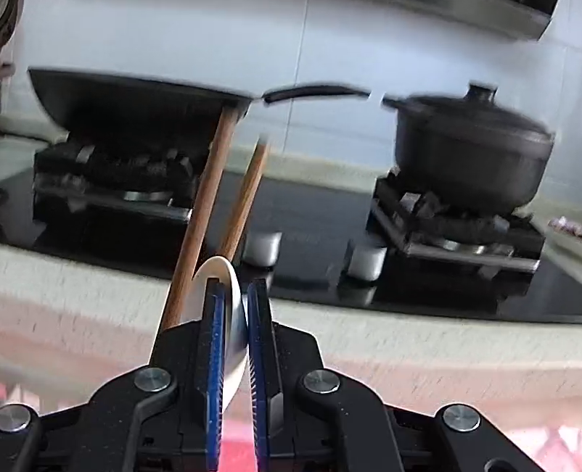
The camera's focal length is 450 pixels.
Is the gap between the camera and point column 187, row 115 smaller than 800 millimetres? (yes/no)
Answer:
Yes
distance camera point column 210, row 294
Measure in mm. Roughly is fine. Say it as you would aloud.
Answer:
One hundred eleven millimetres
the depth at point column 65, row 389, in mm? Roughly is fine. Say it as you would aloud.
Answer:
One hundred sixty millimetres
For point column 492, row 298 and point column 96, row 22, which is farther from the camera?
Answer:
Point column 96, row 22
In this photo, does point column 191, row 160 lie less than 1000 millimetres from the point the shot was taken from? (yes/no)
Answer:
Yes
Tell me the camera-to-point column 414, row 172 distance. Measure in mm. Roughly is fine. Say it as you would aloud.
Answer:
Five hundred sixty-six millimetres
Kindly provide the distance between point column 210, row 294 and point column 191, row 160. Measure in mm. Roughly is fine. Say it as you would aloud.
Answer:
Four hundred fifty millimetres
